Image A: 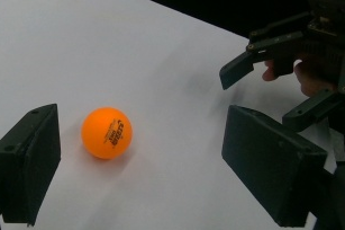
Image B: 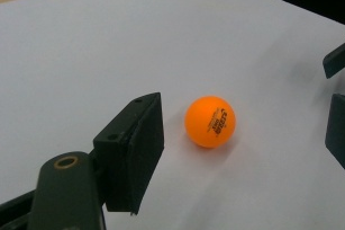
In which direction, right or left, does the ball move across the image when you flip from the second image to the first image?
Left
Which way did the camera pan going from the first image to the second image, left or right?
Left
